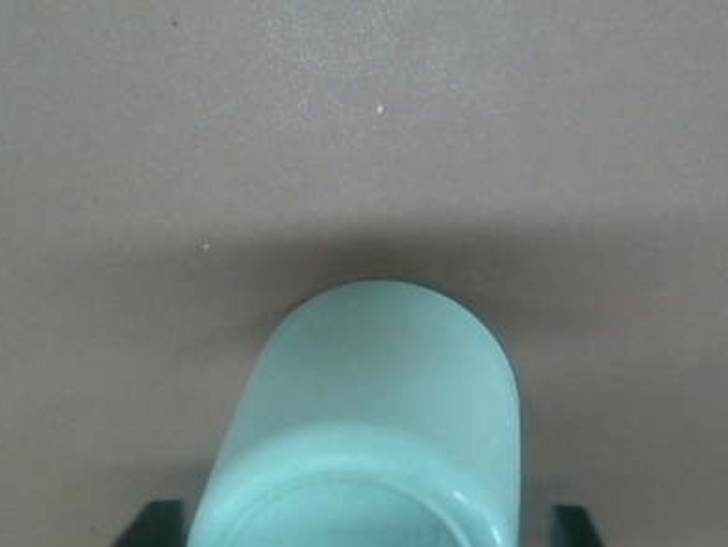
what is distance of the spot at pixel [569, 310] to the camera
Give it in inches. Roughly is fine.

7 in.

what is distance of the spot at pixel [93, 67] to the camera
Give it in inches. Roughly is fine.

7 in.

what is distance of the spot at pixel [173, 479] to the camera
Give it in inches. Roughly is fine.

8 in.

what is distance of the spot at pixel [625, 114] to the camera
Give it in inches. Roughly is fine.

7 in.

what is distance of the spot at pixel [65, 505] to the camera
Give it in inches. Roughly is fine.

8 in.

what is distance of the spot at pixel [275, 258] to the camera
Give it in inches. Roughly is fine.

8 in.

